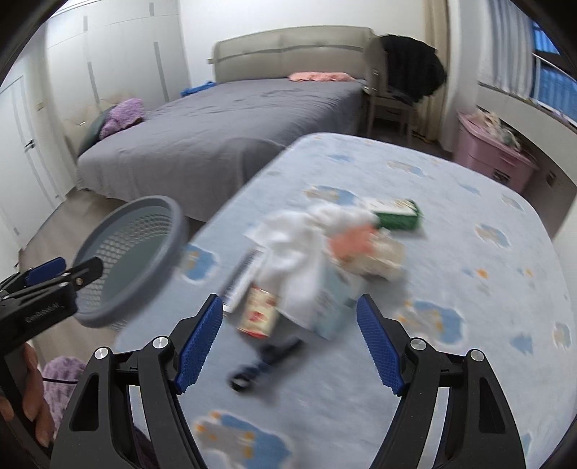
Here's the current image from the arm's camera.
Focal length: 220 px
Roughly how far is the green box near column 399, row 215 from the red snack wrapper near column 258, row 314 in the actual scene? Use cm.
20.9 centimeters.

Does the camera see the red snack wrapper near column 258, row 314 at a greater distance than the basket near column 173, row 231? Yes or no?
No.

Calculate the distance from the surface at column 266, row 306 to the basket near column 173, row 231. Use cm.
17.7 centimeters.

Determine whether the green box near column 399, row 215 is positioned at a distance of less than 47 centimeters from the camera. Yes or no?
Yes.

Camera distance of the surface at column 108, row 324? Use cm.
19.6 centimeters.

Camera-to-surface at column 213, row 104 range? Use cm.
97.6 centimeters.

If I'm looking through this camera, how far away is the surface at column 383, row 66? Use cm.
102.1 centimeters.

How far is the surface at column 383, row 66 away from the surface at column 213, row 104? Use cm.
113.4 centimeters.

